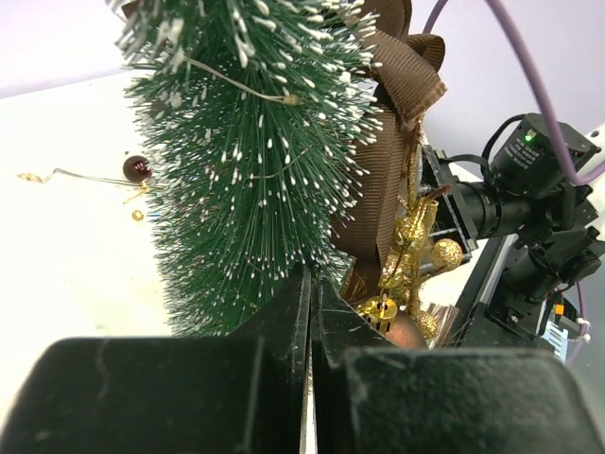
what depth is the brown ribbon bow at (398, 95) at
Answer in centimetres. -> 11.2 centimetres or so.
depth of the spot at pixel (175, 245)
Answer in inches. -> Roughly 6.1 inches.
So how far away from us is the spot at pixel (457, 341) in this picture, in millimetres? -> Looks like 470 millimetres.
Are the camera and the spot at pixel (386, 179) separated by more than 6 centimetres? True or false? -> true
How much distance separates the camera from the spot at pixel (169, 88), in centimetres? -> It's about 11.0 centimetres away.
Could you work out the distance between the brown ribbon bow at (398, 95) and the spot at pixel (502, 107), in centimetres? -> The distance is about 75.6 centimetres.
